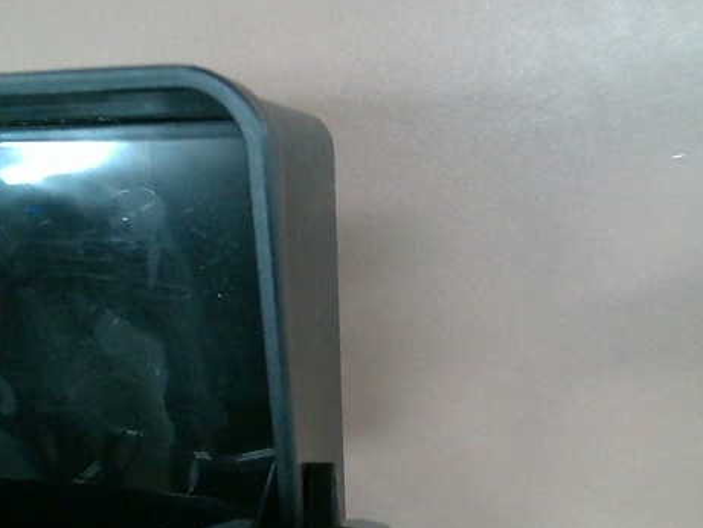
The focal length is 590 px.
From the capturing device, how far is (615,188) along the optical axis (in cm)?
24.8

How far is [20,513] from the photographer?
0.818 ft

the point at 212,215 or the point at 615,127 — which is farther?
the point at 615,127

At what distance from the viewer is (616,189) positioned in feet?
0.812

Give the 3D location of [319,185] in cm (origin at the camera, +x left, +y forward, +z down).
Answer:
(0.9, 16.1, -2.1)

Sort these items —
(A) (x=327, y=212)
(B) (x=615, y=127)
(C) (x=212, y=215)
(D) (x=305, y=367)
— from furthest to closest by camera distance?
1. (B) (x=615, y=127)
2. (C) (x=212, y=215)
3. (A) (x=327, y=212)
4. (D) (x=305, y=367)

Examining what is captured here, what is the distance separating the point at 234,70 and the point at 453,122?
0.319ft

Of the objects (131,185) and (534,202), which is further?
(534,202)

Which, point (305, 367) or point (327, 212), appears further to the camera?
point (327, 212)

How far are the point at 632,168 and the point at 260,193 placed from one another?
7.48 inches

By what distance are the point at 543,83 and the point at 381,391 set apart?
0.497 feet

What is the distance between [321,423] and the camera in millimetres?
158

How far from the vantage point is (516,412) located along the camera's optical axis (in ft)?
0.886

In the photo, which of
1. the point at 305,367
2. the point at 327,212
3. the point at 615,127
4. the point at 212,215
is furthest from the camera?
the point at 615,127

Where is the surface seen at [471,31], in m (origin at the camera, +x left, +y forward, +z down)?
(-0.049, 0.243, -0.095)

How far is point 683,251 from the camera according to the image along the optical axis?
24.9 cm

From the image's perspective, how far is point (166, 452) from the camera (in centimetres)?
25.2

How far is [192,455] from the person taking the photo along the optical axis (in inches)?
9.86

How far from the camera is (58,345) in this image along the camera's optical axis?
245 millimetres

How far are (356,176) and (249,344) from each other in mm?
86

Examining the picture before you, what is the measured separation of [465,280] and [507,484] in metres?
0.101

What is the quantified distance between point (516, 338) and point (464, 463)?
0.066 m

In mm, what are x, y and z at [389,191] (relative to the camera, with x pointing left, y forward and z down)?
(-17, 259, -31)
